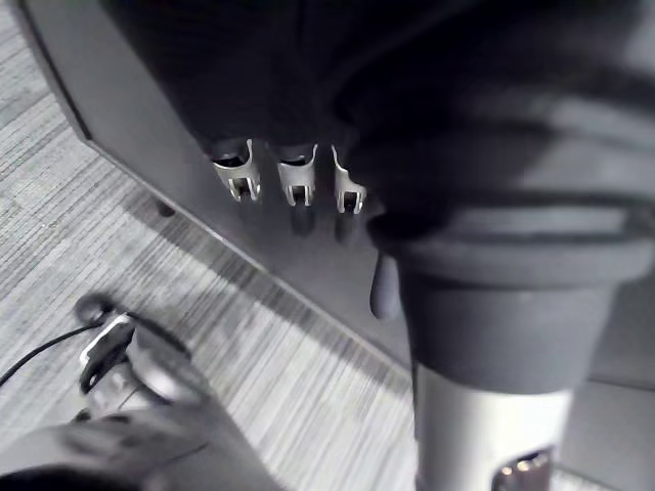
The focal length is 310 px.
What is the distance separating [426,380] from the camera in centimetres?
7.5

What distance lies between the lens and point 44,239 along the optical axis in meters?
0.530

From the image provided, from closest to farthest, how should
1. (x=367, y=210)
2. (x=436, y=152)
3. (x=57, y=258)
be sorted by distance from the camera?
1. (x=436, y=152)
2. (x=367, y=210)
3. (x=57, y=258)

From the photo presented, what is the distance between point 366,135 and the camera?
0.062 m

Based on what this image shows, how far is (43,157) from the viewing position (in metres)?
0.550

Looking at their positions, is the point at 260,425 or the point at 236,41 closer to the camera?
the point at 236,41

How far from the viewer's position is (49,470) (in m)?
0.170

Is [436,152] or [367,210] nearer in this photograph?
[436,152]

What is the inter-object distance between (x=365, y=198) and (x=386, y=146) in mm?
80

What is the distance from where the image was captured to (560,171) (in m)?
0.050

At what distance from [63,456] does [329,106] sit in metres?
0.243

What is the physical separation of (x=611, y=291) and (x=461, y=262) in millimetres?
32

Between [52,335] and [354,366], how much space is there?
0.568m

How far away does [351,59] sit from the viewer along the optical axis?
0.052 metres

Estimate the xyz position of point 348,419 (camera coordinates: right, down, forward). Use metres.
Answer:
(0.024, 0.366, 0.707)

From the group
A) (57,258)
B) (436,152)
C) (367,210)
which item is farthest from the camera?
(57,258)

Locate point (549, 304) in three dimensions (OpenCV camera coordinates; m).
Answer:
(0.038, 0.008, 0.057)

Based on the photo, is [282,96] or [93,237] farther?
[93,237]

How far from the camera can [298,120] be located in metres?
0.075

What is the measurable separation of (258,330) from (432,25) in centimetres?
65.3

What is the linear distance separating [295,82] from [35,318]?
0.675 metres

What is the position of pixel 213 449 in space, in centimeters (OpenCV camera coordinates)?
(-9.4, 14.4, 23.5)

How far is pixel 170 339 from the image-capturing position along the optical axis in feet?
1.891
